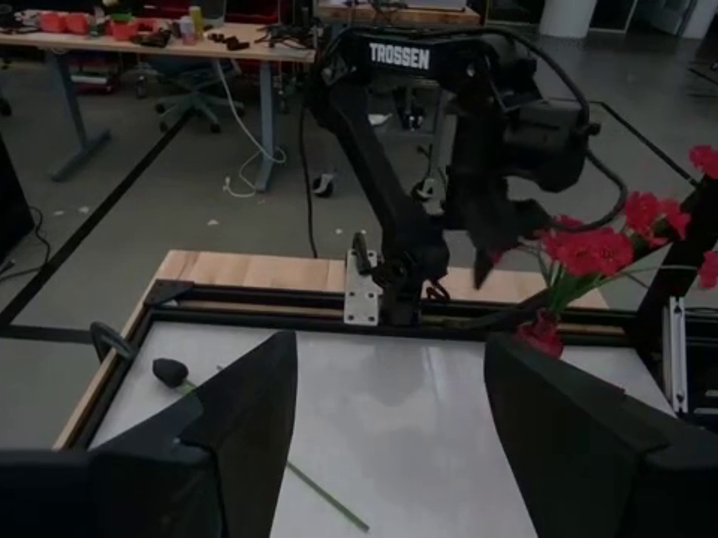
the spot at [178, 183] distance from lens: 293 centimetres
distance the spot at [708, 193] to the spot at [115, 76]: 483 centimetres
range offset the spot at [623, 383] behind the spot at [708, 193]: 9 centimetres
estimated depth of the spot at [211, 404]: 7 centimetres
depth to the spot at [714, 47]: 599 centimetres
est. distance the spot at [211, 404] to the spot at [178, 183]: 310 centimetres
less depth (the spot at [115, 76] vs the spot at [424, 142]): the spot at [424, 142]
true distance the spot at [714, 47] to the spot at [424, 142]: 512 centimetres
